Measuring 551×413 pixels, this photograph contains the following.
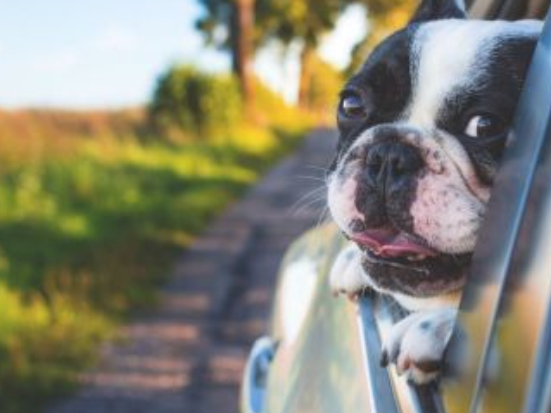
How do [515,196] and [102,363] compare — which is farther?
[102,363]

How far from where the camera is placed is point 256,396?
93.8 inches

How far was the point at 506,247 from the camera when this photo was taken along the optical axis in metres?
1.06

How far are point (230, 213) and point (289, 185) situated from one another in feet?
8.64

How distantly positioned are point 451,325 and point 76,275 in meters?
5.55

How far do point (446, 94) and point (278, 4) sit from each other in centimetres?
2963

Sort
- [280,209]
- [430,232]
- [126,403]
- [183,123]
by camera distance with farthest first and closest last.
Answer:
[183,123] → [280,209] → [126,403] → [430,232]

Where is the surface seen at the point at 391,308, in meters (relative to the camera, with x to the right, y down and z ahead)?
(0.22, 0.20, 1.74)

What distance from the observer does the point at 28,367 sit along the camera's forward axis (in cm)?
491

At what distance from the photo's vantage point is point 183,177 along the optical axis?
12.1m

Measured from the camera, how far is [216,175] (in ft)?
42.3

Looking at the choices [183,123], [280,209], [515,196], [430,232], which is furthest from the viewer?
[183,123]

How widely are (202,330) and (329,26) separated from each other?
29.3 metres

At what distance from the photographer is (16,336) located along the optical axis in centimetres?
530

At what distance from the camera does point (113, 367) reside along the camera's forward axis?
523 cm

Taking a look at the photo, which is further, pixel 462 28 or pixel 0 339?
pixel 0 339

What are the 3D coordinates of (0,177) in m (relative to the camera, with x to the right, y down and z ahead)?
(-2.89, -0.31, 9.76)

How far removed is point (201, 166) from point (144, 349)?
25.7ft

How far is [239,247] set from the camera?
8448mm

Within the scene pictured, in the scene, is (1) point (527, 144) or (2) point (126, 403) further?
(2) point (126, 403)

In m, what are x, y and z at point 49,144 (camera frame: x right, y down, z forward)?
(-2.85, -0.79, 11.65)

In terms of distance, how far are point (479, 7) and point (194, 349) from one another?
3.65m

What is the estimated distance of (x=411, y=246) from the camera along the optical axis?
4.94ft
